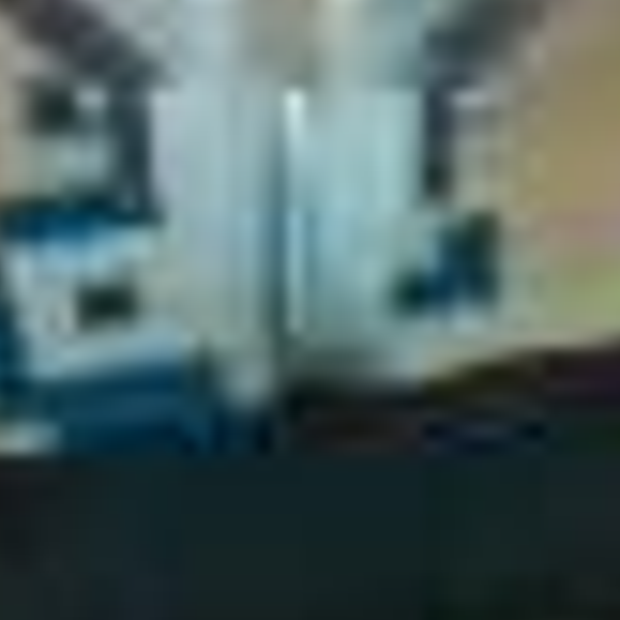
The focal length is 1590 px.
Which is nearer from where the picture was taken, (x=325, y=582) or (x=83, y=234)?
(x=325, y=582)

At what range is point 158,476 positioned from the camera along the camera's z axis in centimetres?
13.8

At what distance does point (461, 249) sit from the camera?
0.710 feet

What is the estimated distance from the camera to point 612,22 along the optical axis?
0.637 ft

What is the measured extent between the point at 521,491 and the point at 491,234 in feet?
0.27

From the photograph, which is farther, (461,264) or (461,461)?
(461,264)

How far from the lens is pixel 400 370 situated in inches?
9.06

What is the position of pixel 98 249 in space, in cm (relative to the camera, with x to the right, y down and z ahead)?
(-2.7, -0.8, 20.4)

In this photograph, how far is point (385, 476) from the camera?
0.14 meters

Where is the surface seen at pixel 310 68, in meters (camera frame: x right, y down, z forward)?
(0.000, -0.029, 0.189)

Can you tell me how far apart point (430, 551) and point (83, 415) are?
3.83 inches

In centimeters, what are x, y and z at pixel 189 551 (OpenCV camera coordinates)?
(-1.0, 2.1, 13.5)

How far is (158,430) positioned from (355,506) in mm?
21

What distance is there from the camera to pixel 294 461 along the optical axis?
138 mm

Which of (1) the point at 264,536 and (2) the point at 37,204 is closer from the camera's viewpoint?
(1) the point at 264,536

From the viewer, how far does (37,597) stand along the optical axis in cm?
13.3

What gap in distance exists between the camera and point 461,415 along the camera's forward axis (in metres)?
0.14

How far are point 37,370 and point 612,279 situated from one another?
0.08m

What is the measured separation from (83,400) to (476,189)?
2.43 inches

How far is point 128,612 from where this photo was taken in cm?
13.3
